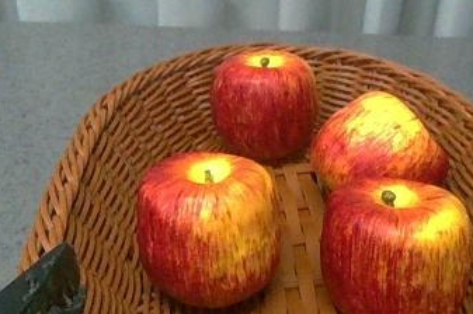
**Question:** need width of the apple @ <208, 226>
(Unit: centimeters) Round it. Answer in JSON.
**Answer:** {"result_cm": 6}

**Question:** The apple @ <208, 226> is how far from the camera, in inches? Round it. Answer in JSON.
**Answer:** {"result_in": 9}

